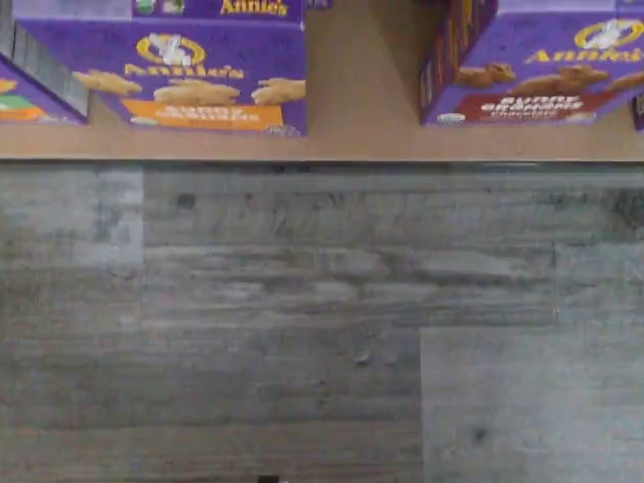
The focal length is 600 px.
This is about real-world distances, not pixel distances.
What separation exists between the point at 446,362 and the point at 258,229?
20.9cm

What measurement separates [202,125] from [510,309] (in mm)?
315

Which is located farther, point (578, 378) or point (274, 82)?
point (578, 378)

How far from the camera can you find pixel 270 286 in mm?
549

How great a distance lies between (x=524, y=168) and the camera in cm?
56.4

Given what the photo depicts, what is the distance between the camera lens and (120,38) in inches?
12.05

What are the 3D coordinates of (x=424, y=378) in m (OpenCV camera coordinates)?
(0.093, 0.123, 0.544)

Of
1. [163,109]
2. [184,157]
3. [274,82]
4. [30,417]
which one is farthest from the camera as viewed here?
[30,417]

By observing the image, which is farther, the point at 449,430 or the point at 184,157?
the point at 449,430

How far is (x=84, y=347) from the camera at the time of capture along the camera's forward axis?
1.772 feet

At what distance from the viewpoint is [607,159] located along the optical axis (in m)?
0.497

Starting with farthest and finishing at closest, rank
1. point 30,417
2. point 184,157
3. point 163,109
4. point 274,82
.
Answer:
point 30,417 > point 184,157 > point 163,109 > point 274,82

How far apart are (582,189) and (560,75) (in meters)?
0.215

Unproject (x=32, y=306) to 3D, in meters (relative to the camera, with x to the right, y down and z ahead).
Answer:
(-0.255, 0.057, 0.542)

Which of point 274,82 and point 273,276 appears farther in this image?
point 273,276

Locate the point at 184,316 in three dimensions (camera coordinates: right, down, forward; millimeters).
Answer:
(-123, 67, 544)

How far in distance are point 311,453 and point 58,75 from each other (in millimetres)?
364

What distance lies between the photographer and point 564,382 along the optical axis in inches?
21.52

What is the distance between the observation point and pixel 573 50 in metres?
0.342

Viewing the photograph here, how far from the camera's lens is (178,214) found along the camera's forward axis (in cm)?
55.3

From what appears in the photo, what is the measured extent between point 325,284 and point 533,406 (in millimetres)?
217

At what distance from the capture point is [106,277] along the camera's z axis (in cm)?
54.6

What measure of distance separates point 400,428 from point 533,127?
0.281m
